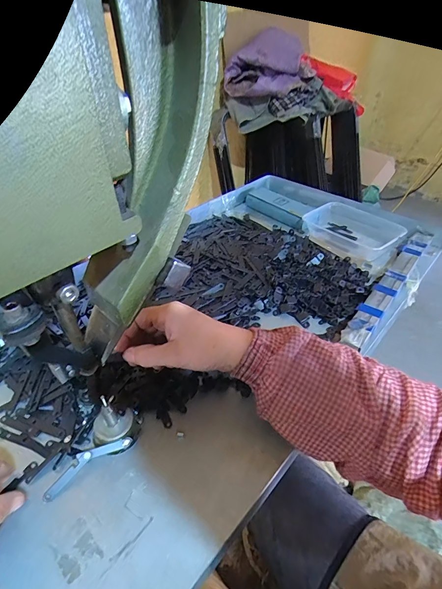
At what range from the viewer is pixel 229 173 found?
1.47 metres

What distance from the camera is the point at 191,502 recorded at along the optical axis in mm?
301

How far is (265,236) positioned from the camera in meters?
0.63

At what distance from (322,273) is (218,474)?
0.34 meters

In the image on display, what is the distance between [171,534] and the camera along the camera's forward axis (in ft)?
0.92

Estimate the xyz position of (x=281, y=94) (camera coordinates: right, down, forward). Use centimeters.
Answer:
(22.7, -75.6, 126.0)

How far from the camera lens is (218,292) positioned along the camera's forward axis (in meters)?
0.49

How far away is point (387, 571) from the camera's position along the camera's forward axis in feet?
1.32

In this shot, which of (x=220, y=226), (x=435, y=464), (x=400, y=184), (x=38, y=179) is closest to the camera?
(x=38, y=179)

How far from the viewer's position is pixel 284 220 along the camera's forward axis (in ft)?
2.26

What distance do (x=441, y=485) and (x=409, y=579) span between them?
203 millimetres

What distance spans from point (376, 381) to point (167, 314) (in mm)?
213

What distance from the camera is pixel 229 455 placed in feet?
1.09

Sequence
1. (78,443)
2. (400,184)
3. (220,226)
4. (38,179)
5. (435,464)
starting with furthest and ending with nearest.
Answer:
(400,184) > (220,226) > (78,443) > (435,464) > (38,179)

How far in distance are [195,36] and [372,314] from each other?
386mm

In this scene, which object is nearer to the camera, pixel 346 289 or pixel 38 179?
pixel 38 179

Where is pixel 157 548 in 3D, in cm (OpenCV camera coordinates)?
(-5.2, 20.9, 27.4)

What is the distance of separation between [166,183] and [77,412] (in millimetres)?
278

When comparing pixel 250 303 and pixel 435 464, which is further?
pixel 250 303

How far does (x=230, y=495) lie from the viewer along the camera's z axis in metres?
0.31

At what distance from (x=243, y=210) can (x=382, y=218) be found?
27.7 centimetres

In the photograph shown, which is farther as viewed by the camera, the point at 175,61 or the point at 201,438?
the point at 201,438

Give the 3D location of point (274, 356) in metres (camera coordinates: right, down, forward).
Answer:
(0.051, 0.059, 0.318)
